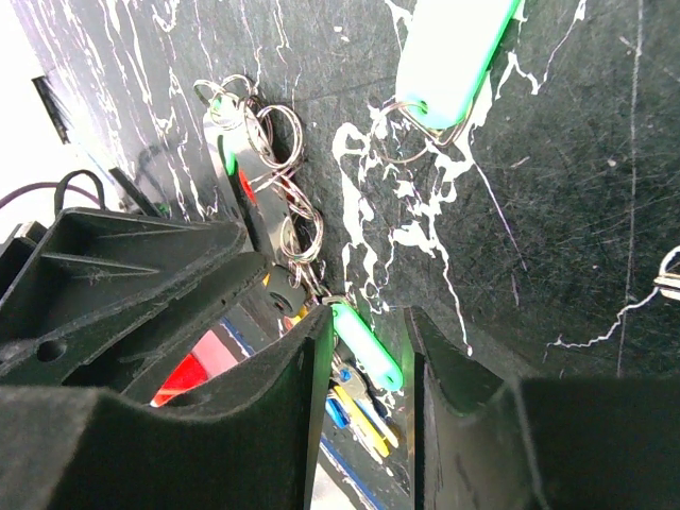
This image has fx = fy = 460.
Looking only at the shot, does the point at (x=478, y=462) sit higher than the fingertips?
No.
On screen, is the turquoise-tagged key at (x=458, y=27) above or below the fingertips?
In the photo, the turquoise-tagged key at (x=458, y=27) is above the fingertips.
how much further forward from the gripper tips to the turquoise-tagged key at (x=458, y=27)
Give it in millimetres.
I'd say 19 mm.
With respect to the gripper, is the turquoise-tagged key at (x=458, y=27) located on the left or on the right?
For the turquoise-tagged key at (x=458, y=27), it's right.
